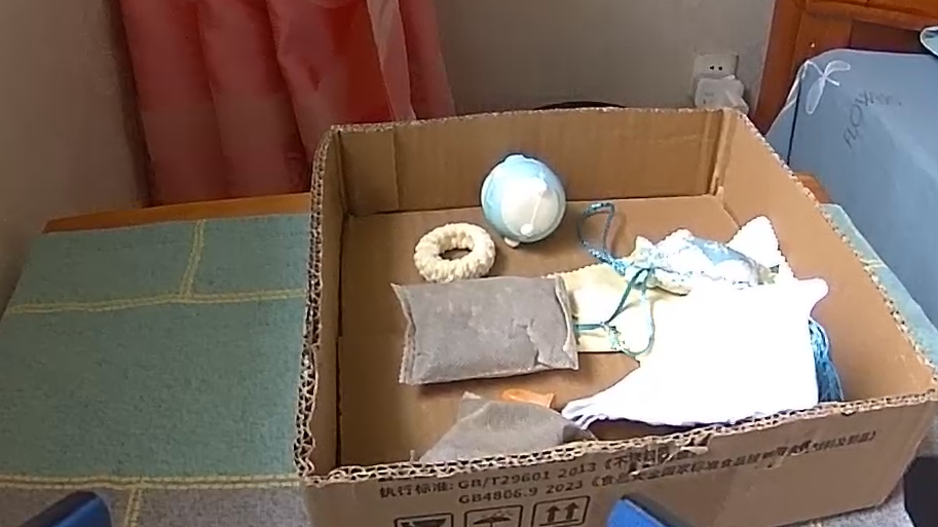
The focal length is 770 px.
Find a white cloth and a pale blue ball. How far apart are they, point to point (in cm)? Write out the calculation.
White cloth: pixel (709, 364), depth ~ 27.9 cm
Pale blue ball: pixel (522, 199), depth ~ 39.4 cm
Difference across the image ~ 9.6 cm
Depth difference = 39.4 - 27.9 = 11.5 cm
Total distance = sqrt(difference across the image**2 + depth difference**2) = sqrt(9.6**2 + 11.5**2) = 15.0 cm
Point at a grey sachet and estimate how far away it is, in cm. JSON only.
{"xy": [488, 333], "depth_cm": 33.7}
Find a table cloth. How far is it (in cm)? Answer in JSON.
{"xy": [121, 348], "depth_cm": 39.8}
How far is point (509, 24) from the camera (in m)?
1.12
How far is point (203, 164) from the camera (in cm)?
79.0
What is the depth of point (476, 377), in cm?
34.1
